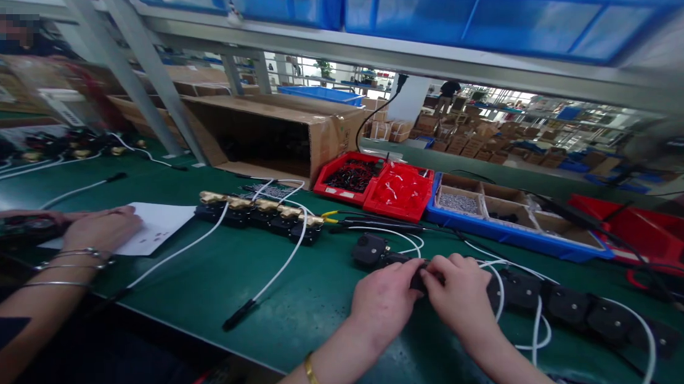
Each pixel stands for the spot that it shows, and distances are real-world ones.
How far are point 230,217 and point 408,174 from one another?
0.46 meters

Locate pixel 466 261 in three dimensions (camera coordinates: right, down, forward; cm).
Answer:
(19.3, 14.5, 27.3)

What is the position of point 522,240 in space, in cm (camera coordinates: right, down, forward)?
(45.3, 16.3, 41.7)

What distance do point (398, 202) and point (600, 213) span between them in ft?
1.90

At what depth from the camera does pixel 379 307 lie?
23.1 centimetres

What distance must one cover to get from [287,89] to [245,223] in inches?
28.33

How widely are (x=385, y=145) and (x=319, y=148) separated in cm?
63.0

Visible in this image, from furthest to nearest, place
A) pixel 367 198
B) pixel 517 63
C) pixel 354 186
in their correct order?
pixel 354 186, pixel 367 198, pixel 517 63

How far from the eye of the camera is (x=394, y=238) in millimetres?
427

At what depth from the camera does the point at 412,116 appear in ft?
10.92

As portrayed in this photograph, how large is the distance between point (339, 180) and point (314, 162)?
0.10 meters

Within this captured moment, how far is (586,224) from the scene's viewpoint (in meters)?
0.41

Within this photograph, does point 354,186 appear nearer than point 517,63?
No

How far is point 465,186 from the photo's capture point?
0.63 m

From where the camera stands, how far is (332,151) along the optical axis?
0.61 m

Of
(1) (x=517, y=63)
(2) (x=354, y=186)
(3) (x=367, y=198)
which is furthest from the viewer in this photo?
(2) (x=354, y=186)

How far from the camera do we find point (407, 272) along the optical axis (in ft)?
0.87

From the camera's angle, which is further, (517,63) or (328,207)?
(328,207)

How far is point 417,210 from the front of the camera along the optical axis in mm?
479

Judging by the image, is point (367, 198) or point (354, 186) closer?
point (367, 198)

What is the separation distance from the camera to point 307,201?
588 mm

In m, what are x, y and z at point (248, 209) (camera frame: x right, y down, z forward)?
(-0.202, 0.051, 0.471)

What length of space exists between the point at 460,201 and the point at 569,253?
11.48 inches
